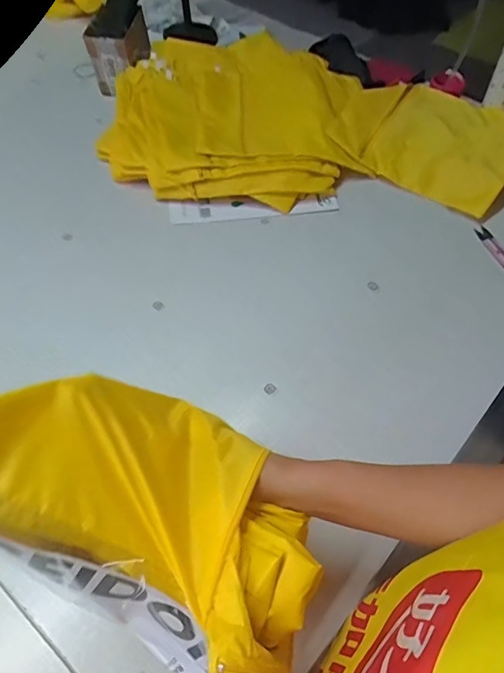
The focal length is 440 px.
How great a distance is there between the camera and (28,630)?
0.42 metres

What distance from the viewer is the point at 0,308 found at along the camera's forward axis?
691 mm

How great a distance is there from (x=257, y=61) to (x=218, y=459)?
0.89m

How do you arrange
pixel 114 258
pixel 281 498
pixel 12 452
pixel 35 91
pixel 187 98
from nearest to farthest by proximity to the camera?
pixel 12 452 → pixel 281 498 → pixel 114 258 → pixel 187 98 → pixel 35 91

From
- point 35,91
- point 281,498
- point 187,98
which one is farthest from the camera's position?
point 35,91

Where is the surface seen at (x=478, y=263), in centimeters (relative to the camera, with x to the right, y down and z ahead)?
(37.2, -11.6, 70.7)

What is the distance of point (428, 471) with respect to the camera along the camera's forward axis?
337 millimetres

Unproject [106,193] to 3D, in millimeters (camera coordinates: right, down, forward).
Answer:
(-248, -240, 821)

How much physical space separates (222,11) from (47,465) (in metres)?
1.26

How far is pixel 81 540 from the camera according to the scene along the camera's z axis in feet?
0.95

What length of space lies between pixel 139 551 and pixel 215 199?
64.2 centimetres

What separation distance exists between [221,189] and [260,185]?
0.219ft

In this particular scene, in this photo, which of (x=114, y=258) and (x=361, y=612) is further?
(x=114, y=258)

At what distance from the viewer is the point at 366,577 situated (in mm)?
434

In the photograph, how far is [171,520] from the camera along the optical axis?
313 mm

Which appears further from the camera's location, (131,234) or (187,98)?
(187,98)

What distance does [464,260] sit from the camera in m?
0.72

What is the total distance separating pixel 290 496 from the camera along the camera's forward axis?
343 millimetres

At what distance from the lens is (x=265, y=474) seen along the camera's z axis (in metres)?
0.35

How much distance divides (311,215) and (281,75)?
0.33 meters

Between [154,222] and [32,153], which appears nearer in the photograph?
[154,222]

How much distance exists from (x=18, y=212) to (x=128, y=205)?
0.20 meters

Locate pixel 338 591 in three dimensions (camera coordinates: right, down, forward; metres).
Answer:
(0.092, 0.273, 0.428)
